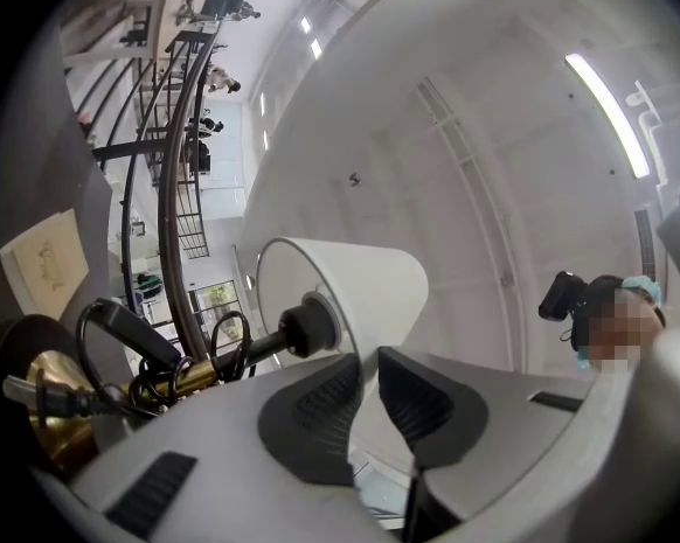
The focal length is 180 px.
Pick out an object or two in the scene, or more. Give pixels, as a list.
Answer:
- black socket (306, 325)

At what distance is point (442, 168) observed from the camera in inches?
67.12

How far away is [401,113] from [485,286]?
257.6 cm

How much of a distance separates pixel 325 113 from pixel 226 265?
579.8 centimetres

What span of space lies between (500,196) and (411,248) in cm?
131.5

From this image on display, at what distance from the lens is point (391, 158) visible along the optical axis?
7.188 ft

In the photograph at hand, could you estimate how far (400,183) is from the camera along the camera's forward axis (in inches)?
87.45

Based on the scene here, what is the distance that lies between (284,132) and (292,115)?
0.317 metres

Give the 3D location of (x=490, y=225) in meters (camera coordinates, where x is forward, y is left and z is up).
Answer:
(1.388, -1.529, 0.461)

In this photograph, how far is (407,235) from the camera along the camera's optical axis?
92.73 inches

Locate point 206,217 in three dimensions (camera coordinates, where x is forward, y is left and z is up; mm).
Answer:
(3665, 3244, 1239)

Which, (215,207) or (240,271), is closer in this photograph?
(215,207)

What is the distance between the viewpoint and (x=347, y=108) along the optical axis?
1.811 m

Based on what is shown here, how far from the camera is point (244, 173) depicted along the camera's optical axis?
4282mm

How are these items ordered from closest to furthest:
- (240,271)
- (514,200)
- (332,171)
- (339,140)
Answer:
1. (514,200)
2. (339,140)
3. (332,171)
4. (240,271)

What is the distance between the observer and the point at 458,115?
49.20 inches

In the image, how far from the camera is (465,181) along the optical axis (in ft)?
4.783
